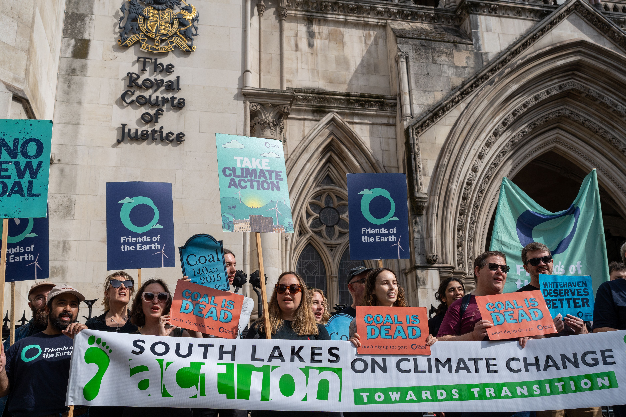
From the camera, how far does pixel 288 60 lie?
13.2 meters

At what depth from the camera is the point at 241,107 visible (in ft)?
37.1

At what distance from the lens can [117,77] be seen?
36.3 feet

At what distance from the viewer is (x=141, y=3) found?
11633 mm

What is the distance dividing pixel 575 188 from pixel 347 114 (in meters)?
8.94

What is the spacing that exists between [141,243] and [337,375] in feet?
9.77

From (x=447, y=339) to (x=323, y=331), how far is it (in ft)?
3.38

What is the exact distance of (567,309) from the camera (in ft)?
18.0

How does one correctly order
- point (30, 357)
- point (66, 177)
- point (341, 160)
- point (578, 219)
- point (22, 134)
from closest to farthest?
1. point (30, 357)
2. point (22, 134)
3. point (578, 219)
4. point (66, 177)
5. point (341, 160)

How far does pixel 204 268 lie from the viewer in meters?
5.56

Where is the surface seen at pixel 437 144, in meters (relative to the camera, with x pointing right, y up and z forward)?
(2.76, 1.43, 12.38)

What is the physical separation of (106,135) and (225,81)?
2583mm

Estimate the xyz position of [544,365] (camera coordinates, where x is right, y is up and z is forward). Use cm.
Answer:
(189, -128, 455)

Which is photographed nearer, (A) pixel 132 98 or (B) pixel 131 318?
(B) pixel 131 318

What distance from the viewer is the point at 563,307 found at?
17.9 feet

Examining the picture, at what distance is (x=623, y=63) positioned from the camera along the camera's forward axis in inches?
530

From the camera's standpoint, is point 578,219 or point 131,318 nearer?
point 131,318

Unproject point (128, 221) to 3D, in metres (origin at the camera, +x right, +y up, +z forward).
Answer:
(-2.04, -0.14, 6.19)

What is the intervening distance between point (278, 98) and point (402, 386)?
813cm

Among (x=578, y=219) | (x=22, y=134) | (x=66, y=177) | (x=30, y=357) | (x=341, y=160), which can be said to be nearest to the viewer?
(x=30, y=357)

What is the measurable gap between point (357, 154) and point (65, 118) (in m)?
6.13

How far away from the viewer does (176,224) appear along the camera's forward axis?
10352 millimetres

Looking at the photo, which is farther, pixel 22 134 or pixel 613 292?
pixel 22 134
